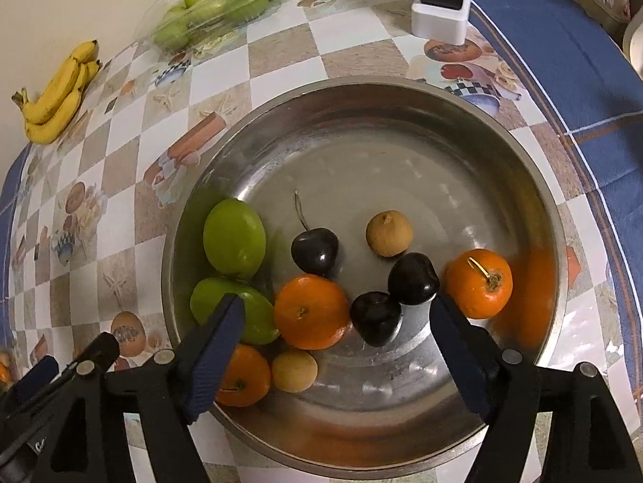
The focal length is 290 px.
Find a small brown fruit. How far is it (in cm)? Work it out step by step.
Pixel: (388, 231)
Opposite edges: (368, 244), (409, 223)
Size in pixels = √((409 - 368)² + (244 - 223)²) = 46 px
Real size ≈ 2.5 cm
Depth = focal length × real size / size in pixels = 290 × 2.5 / 46 = 15.8 cm
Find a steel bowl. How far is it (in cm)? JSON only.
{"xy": [361, 147], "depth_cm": 19.3}
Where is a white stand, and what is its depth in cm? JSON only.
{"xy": [430, 22], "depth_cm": 19.8}
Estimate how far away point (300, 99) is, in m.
0.180
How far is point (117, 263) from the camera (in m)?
0.214
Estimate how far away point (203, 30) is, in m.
0.267
